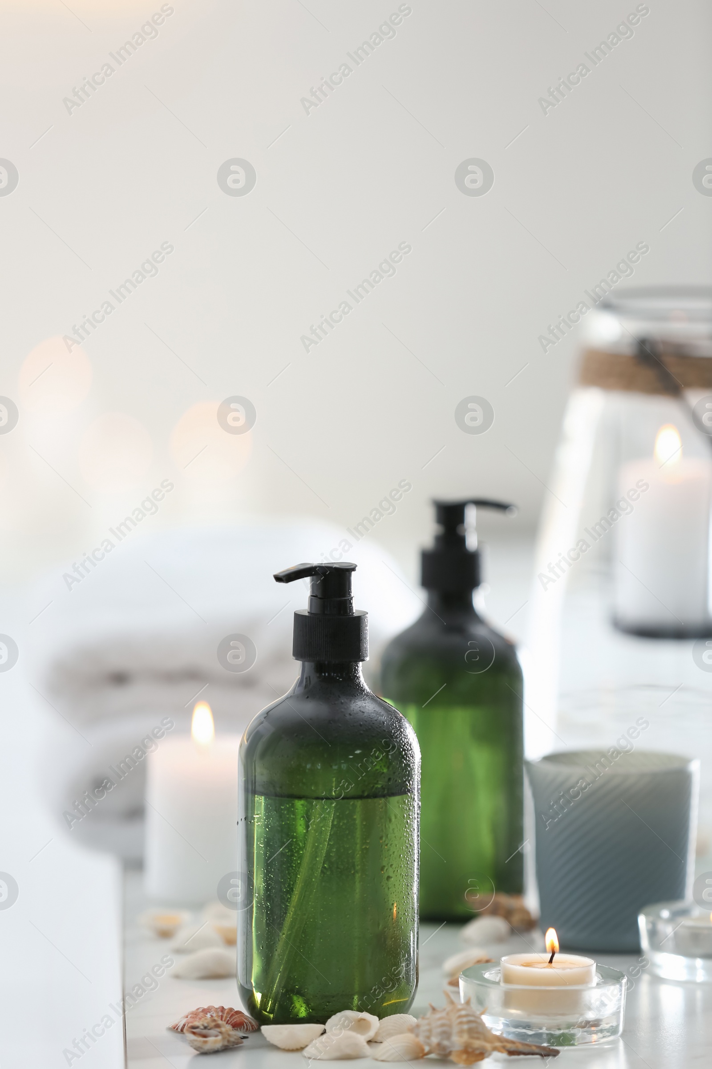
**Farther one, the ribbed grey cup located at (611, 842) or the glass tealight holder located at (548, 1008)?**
the ribbed grey cup

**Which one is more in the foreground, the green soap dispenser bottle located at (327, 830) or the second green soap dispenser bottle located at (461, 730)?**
the green soap dispenser bottle

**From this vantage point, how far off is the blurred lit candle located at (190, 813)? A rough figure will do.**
about 90 cm

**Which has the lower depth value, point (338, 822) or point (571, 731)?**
point (338, 822)

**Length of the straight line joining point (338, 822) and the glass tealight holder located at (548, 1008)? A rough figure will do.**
about 11 cm

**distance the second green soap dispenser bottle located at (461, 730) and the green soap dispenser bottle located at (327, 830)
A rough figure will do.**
about 17 cm

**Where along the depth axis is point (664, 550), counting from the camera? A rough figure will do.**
about 91 cm

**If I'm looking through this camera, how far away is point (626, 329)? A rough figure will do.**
about 90 cm

